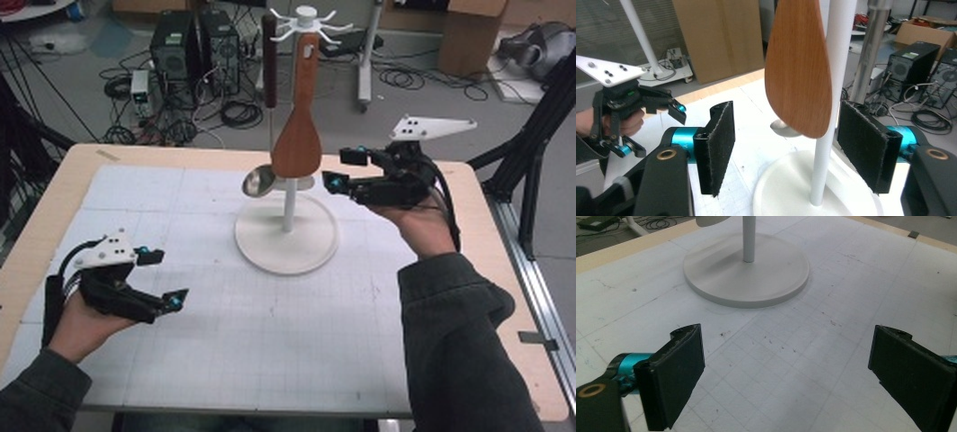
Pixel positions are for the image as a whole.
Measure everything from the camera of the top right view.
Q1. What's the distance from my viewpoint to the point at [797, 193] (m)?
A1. 0.331 m.

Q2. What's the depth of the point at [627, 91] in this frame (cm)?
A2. 31.8 cm.

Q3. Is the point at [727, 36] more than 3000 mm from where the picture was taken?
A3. No.

